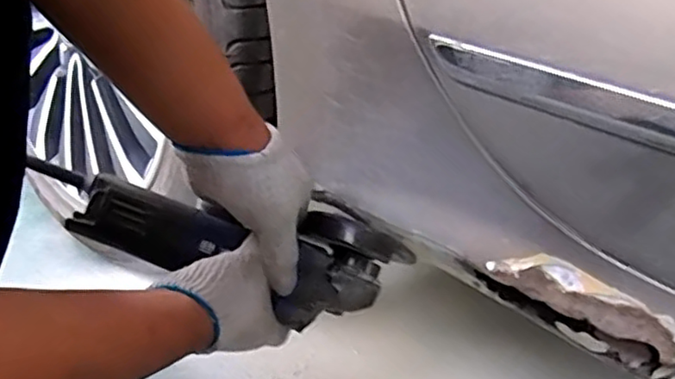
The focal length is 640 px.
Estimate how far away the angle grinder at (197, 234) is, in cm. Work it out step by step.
Edges: (27, 156), (369, 306)
Physical size ≈ 31.7 cm
Size in the image = sqrt((369 - 27)^2 + (306 - 156)^2) = 373 px
Depth = focal length * physical size / size in the image = 640 * 31.7 / 373 = 54.4 cm
